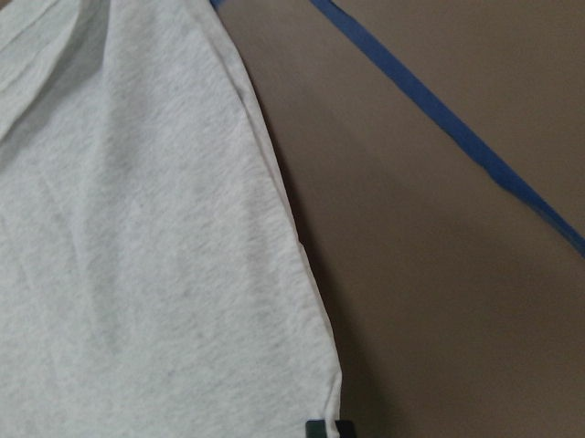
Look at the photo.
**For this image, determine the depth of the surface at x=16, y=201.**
About 27.1 centimeters

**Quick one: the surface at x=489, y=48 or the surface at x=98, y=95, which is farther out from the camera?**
The surface at x=98, y=95

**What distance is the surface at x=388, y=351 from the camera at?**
About 21.8 centimeters

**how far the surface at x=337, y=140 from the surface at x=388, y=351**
About 11.5 centimeters

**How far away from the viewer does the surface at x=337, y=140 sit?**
About 22.9 centimeters

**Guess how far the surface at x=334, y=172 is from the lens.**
About 22.9 centimeters

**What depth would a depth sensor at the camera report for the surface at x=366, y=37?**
About 22.9 centimeters

